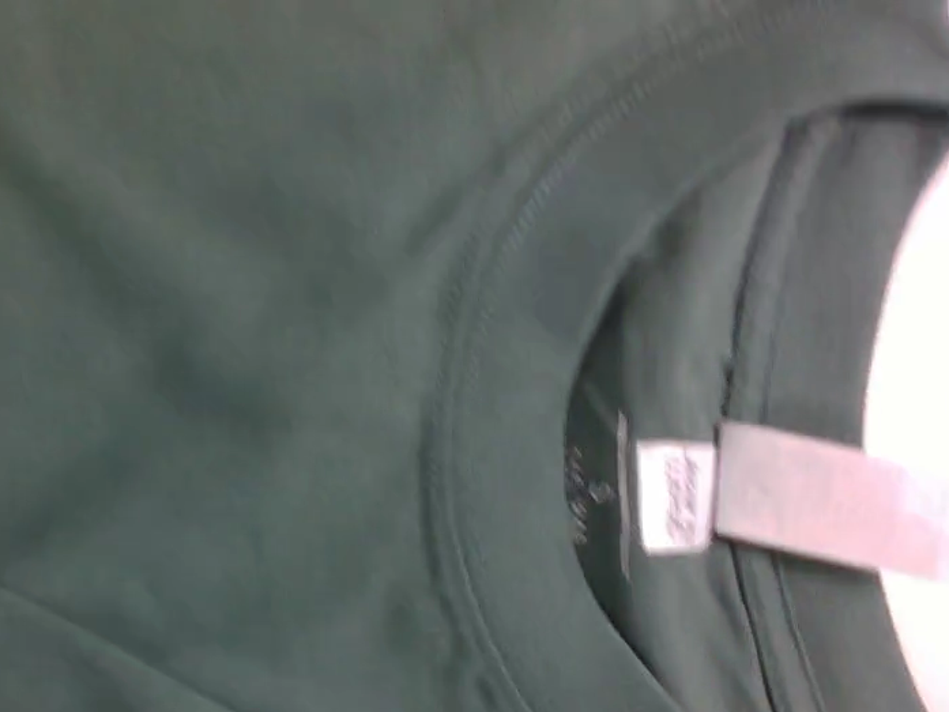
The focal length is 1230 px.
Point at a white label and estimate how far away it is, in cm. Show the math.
Location: (677, 464)
Edges: (676, 441), (676, 553)
Size in the image = 553 - 441 = 112 px
True size ≈ 2.2 cm
Distance from the camera = focal length * true size / size in the image = 1230 * 2.2 / 112 = 24.2 cm
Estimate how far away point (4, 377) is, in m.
0.24
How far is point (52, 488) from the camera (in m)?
0.24
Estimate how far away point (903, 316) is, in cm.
25.9
